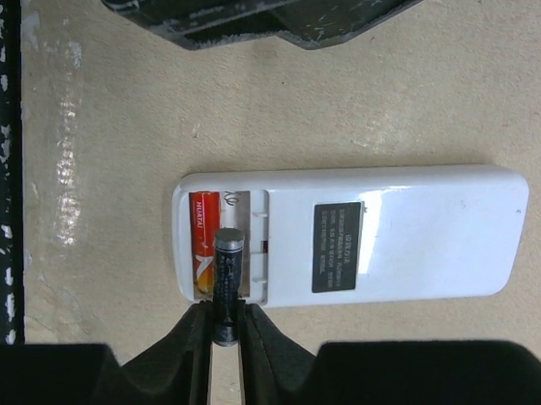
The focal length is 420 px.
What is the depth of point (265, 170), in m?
0.16
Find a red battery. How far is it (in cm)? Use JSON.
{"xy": [202, 199], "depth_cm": 15.2}
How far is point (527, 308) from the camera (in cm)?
20.2
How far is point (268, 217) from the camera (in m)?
0.15
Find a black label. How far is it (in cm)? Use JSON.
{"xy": [337, 216], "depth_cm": 15.3}
